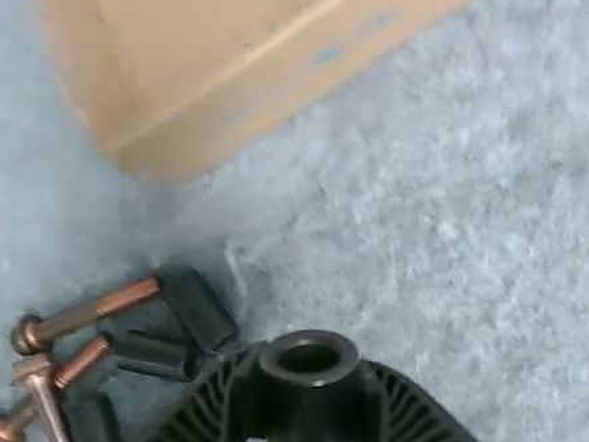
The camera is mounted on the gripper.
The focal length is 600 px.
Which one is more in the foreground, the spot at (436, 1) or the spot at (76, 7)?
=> The spot at (436, 1)
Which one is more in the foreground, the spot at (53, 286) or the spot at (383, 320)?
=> The spot at (383, 320)
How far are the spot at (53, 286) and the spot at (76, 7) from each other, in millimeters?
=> Approximately 125 mm
